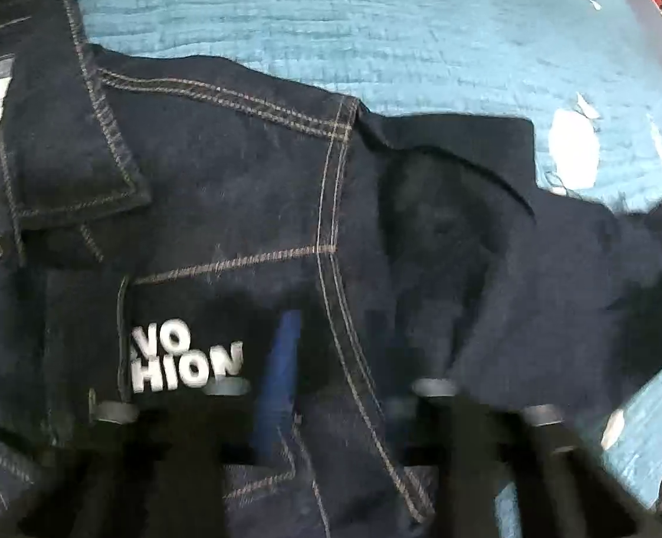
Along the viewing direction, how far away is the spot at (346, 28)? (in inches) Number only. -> 7.6
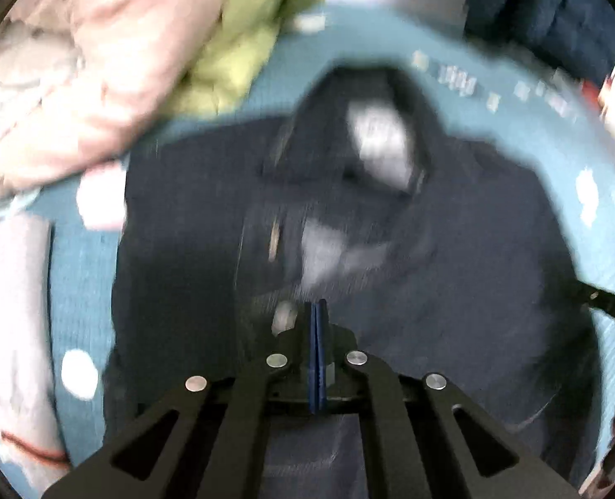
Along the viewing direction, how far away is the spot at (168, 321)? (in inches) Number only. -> 5.2
